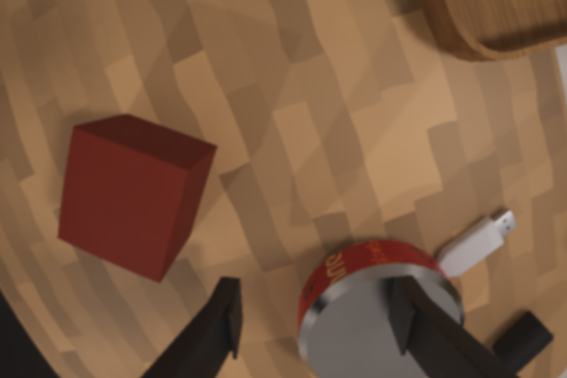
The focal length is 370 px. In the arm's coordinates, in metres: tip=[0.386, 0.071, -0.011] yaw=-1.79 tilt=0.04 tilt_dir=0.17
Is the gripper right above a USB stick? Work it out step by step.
USB stick: at (476, 243)
Spot straight below the gripper: (314, 261)
Error right in the picture ≈ 0.085 m
Error up in the picture ≈ 0.013 m
Picture right, in the arm's axes = (cos(yaw), sin(yaw)) = (cos(-1.79), sin(-1.79)) = (-0.217, -0.976)
Picture up, in the arm's axes = (-sin(yaw), cos(yaw)) = (0.976, -0.217)
Move = error right · picture right + error up · picture up = 0.085 · (-0.217, -0.976) + 0.013 · (0.976, -0.217) = (-0.006, -0.086) m
Goal = tip + move = (0.386, 0.071) + (-0.006, -0.086) = (0.380, -0.015) m
Length of the move = √((-0.006)² + (-0.086)²) = 0.086 m
Lined up (within 0.02 m)? 0.086 ≥ 0.02, so no
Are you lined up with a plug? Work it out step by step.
Plug: at (522, 342)
Spot straight below the gripper: (314, 261)
Error right in the picture ≈ 0.131 m
Error up in the picture ≈ -0.052 m
Picture right, in the arm's axes = (cos(yaw), sin(yaw)) = (cos(-1.79), sin(-1.79)) = (-0.217, -0.976)
Picture up, in the arm's axes = (-sin(yaw), cos(yaw)) = (0.976, -0.217)
Move = error right · picture right + error up · picture up = 0.131 · (-0.217, -0.976) + (-0.052) · (0.976, -0.217) = (-0.079, -0.117) m
Goal = tip + move = (0.386, 0.071) + (-0.079, -0.117) = (0.307, -0.046) m
Length of the move = √((-0.079)² + (-0.117)²) = 0.141 m
Lined up (within 0.02 m)? 0.141 ≥ 0.02, so no
